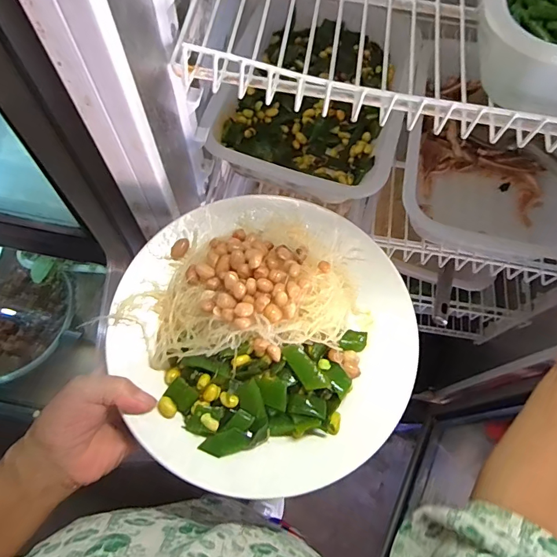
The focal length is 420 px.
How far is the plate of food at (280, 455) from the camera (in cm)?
33.8
